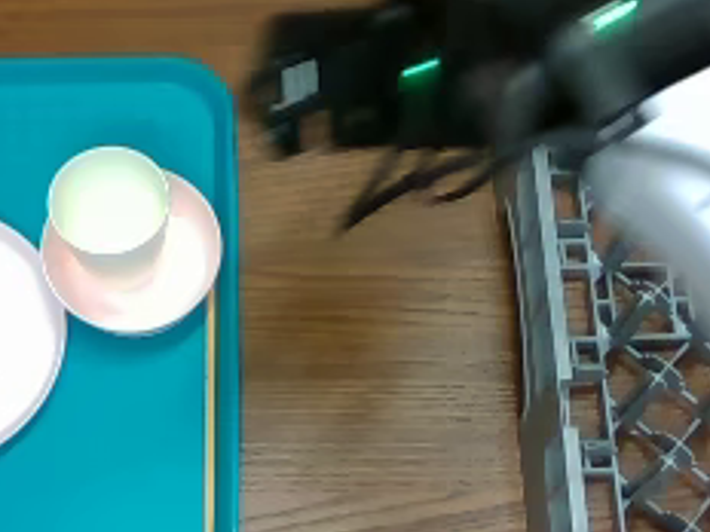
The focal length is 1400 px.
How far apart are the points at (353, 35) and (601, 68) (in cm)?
18.1
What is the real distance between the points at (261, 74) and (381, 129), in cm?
7.7
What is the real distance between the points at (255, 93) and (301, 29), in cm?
6.4
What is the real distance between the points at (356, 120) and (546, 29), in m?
0.163
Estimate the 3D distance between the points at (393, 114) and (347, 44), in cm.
4.0
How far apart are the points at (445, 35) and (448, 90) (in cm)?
2.4
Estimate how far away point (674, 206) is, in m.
0.483
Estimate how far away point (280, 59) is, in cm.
65.5
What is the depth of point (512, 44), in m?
0.524
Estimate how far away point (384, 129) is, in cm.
65.9
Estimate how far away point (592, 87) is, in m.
0.489
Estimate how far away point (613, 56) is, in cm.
49.3
